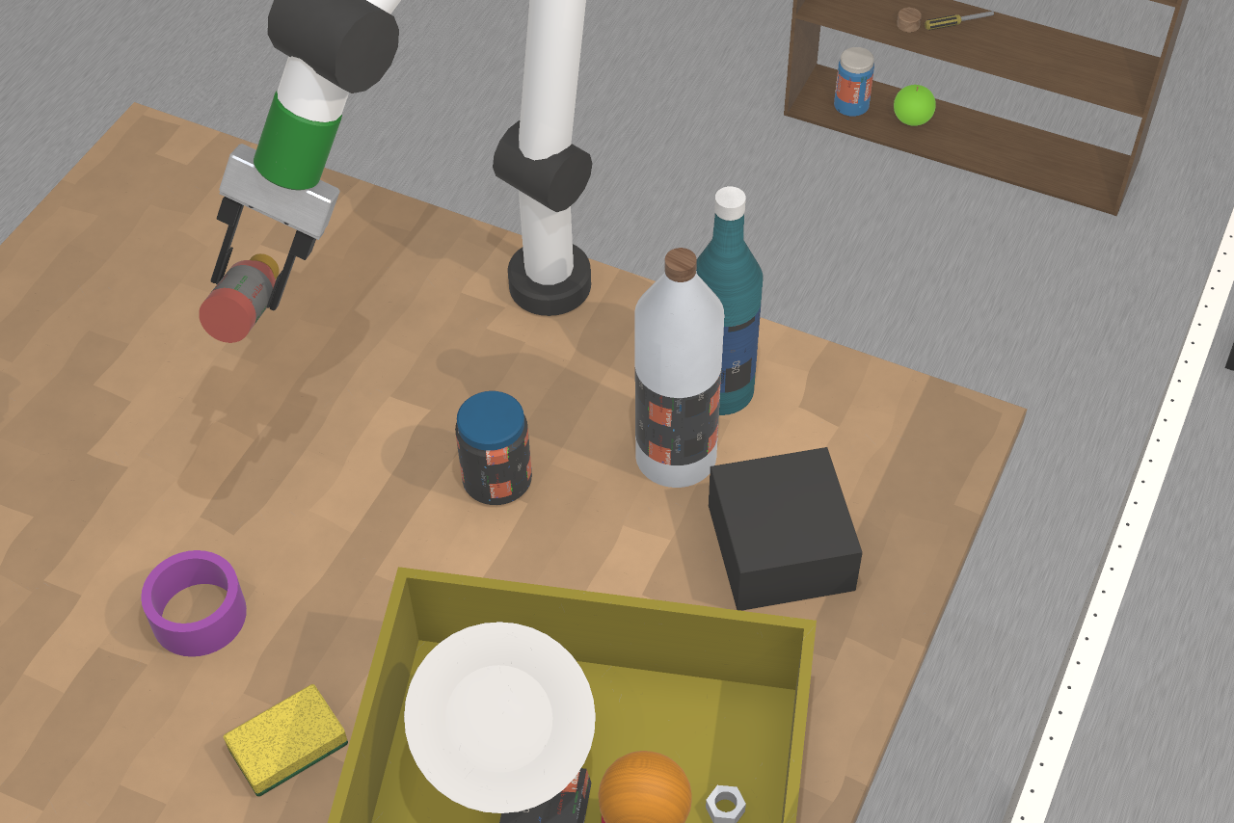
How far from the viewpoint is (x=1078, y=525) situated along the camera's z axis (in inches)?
114.10

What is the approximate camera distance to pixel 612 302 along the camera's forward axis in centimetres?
204.1

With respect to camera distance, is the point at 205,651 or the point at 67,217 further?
the point at 67,217

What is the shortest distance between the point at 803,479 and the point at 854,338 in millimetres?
1392

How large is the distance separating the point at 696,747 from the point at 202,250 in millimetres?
873

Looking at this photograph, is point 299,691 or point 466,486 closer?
point 299,691

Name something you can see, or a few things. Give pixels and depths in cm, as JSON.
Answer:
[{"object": "jar", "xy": [494, 448], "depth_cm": 178.6}, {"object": "box", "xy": [784, 529], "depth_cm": 175.6}]

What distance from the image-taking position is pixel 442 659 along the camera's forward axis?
1.604m

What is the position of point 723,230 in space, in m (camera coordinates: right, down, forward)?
(0.106, -0.179, 1.741)

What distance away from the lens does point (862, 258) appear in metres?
3.270

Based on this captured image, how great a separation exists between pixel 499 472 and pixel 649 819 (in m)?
0.440

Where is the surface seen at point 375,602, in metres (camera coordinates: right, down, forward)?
(-0.247, 0.196, 1.795)

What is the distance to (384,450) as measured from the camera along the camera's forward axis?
1.913 m

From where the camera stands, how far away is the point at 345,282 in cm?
206.5

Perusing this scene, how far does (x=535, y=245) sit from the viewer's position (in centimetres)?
196.4

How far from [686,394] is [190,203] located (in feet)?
2.459

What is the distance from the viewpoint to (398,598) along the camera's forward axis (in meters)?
1.657

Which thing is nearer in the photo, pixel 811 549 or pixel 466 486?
pixel 811 549
